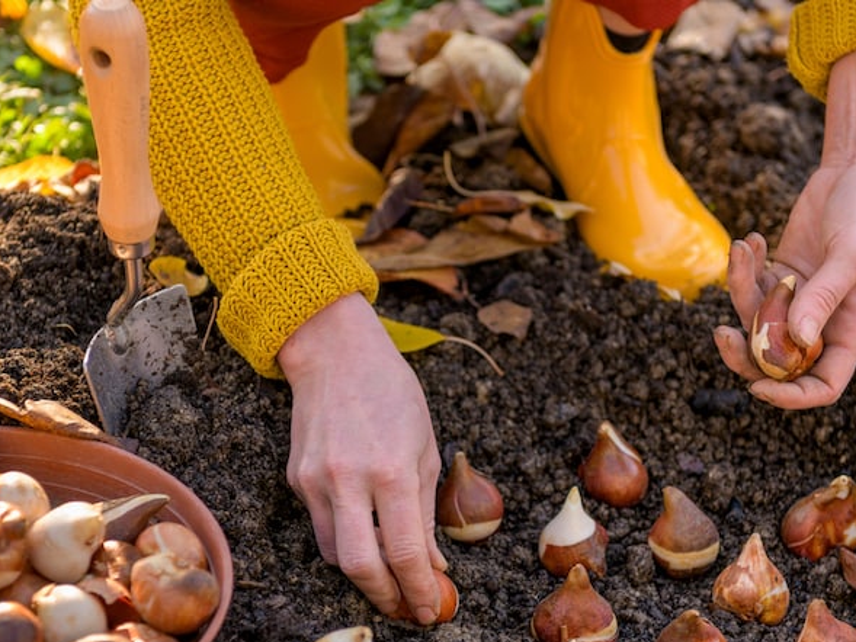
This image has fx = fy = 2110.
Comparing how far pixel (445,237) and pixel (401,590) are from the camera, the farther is pixel (445,237).
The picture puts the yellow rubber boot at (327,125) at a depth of 1.45 meters.
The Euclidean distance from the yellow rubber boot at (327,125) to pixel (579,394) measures 0.28 meters.
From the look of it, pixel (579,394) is 1.30 meters from the camera.
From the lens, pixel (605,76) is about 1.41 meters away.
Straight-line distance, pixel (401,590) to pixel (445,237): 0.35 meters.
